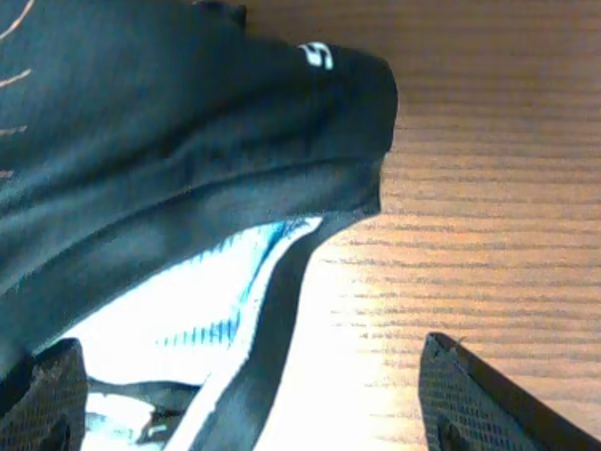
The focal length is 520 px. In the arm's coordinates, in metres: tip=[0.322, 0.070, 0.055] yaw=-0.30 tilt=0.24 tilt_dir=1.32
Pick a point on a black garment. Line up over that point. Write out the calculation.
Black garment: pixel (18, 139)
Spot straight below the gripper: (251, 290)
Offset right in the picture ≈ -0.057 m
Offset up in the picture ≈ 0.039 m
Picture right, in the arm's axes = (cos(yaw), sin(yaw)) = (cos(-0.30), sin(-0.30)) = (0.955, -0.296)
Picture up, in the arm's axes = (-sin(yaw), cos(yaw)) = (0.296, 0.955)
Move = offset right × picture right + offset up × picture up = -0.057 × (0.955, -0.296) + 0.039 × (0.296, 0.955) = (-0.043, 0.054) m
Goal = tip + move = (0.322, 0.070) + (-0.043, 0.054) = (0.279, 0.124) m
Distance to move = √((-0.043)² + 0.054²) = 0.069 m
Lined up before moving (within 0.02 m)? 0.069 ≥ 0.02, so no
